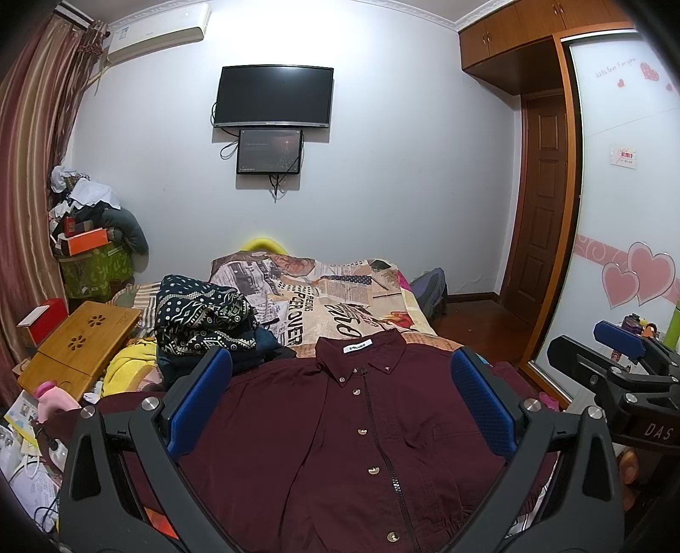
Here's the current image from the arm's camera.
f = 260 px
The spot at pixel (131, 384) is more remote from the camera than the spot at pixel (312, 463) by 11.4 cm.
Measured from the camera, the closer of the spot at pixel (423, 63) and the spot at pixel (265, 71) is the spot at pixel (265, 71).
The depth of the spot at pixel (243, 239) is 158.1 cm.
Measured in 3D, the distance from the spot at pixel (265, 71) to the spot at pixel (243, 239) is 109.8 cm.
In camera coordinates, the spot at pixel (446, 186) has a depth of 175.2 cm.
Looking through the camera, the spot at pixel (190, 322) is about 38.8 cm away.
